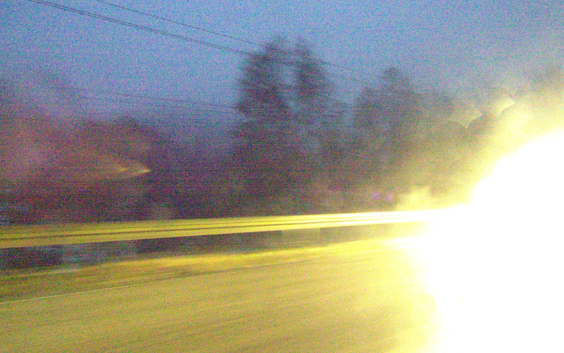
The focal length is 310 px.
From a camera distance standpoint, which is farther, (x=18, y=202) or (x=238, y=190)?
(x=238, y=190)

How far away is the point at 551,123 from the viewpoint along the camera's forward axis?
42.4 m

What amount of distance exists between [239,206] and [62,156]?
38.7 ft

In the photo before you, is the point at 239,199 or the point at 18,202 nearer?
the point at 18,202

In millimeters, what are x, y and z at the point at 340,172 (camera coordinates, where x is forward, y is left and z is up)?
(31162, -5915, 423)

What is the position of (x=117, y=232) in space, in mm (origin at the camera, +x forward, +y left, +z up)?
(5112, 2756, -895)

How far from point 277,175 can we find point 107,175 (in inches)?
492

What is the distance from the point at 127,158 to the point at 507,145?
4940 cm

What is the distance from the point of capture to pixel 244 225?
6312 millimetres

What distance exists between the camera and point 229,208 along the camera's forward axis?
22.9 m

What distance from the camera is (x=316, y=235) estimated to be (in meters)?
27.0

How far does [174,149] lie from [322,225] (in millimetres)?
70149

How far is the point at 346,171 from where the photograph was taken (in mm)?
30511

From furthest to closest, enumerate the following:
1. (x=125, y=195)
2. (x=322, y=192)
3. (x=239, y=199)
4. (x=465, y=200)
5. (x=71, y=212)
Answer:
(x=322, y=192) → (x=239, y=199) → (x=125, y=195) → (x=71, y=212) → (x=465, y=200)

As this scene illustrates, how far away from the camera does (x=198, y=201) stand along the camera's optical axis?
60370mm

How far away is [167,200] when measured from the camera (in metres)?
20.5

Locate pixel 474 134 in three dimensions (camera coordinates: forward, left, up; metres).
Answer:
(36.15, -22.41, 4.64)

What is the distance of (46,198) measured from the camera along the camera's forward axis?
18498 mm

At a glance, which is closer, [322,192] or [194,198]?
[322,192]

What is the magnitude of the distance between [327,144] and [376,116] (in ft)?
20.1

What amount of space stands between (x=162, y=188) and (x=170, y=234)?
56.3 feet

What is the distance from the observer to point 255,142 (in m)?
27.8

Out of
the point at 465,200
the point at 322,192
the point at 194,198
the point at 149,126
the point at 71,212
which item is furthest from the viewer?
the point at 149,126
